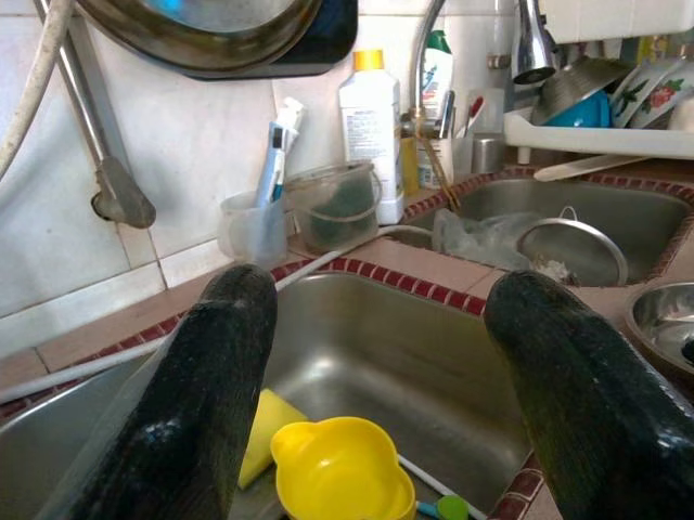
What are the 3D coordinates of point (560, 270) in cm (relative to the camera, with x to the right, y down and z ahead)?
(35.2, 2.1, 73.5)

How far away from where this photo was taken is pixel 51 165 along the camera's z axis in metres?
0.389

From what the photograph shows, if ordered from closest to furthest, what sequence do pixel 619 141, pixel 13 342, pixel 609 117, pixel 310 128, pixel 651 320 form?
pixel 651 320
pixel 13 342
pixel 310 128
pixel 619 141
pixel 609 117

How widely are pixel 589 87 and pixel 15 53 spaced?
2.743ft

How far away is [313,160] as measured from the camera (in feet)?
2.005

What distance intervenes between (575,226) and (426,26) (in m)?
0.403

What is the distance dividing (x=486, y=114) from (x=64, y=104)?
0.674 meters

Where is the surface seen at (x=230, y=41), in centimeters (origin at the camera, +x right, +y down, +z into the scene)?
(-11.6, -20.8, 41.9)

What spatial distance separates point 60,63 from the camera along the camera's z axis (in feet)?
1.173

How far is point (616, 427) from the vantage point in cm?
6.0

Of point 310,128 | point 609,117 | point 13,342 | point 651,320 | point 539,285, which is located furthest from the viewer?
point 609,117

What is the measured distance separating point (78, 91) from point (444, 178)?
1.759 ft

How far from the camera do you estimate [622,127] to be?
2.578 feet

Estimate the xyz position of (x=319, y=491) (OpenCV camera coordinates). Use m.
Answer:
(-0.029, 0.211, 0.391)

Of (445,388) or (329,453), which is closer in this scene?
(329,453)

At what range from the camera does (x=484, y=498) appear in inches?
15.58

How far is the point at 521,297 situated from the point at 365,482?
36.1 cm

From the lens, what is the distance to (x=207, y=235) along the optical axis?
520mm

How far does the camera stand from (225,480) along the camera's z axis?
0.228 feet

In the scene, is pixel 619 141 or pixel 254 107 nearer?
pixel 254 107

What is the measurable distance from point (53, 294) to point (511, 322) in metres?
0.453

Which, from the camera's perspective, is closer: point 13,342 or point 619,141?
point 13,342

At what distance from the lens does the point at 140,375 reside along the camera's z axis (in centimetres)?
6.4
